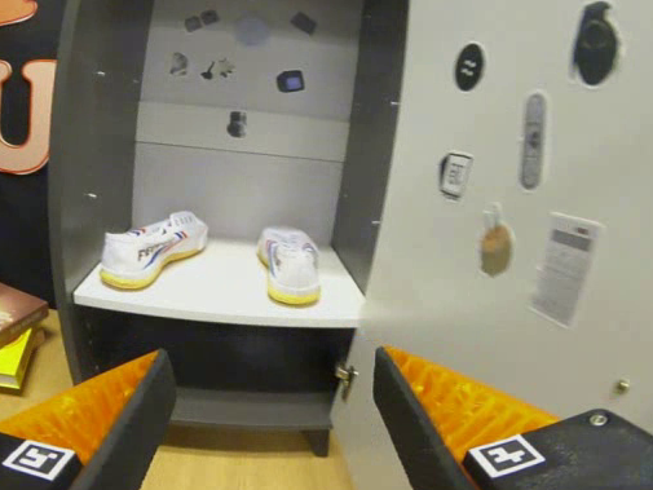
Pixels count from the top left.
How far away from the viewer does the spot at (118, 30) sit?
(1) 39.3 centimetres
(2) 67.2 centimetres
1
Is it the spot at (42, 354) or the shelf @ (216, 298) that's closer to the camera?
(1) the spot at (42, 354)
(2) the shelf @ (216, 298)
2
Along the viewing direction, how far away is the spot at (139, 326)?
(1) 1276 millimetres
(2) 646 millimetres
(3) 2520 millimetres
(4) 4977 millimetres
2
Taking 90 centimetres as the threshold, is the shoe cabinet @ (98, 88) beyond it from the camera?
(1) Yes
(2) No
2
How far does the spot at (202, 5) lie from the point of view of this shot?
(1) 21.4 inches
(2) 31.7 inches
1
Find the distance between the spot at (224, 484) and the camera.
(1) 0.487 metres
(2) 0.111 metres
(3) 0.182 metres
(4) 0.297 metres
1
